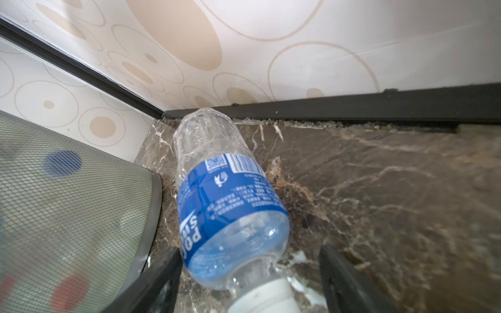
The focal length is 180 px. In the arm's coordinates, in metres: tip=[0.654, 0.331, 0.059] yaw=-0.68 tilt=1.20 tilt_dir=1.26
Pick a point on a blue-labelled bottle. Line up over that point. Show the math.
Blue-labelled bottle: pixel (230, 195)
Where the gripper would land: (248, 254)
Error right in the image ≈ 0.011 m (as if seen from straight overhead; perspective puts the point's pixel left of the landing spot)
Error up in the image ≈ 0.021 m
Image right, in the arm's axes = (cos(yaw), sin(yaw)) = (cos(-0.68), sin(-0.68)) = (0.778, -0.629)
Image up, in the arm's axes = (-sin(yaw), cos(yaw)) = (0.629, 0.778)
Move = error right · image right + error up · image up = 0.011 · (0.778, -0.629) + 0.021 · (0.629, 0.778) = (0.022, 0.009) m
New position = tip + move = (0.654, 0.331) + (0.022, 0.009) = (0.676, 0.340) m
Length of the move = √(0.022² + 0.009²) = 0.024 m
Lined up before the move (within 0.02 m)? 0.024 ≥ 0.02, so no
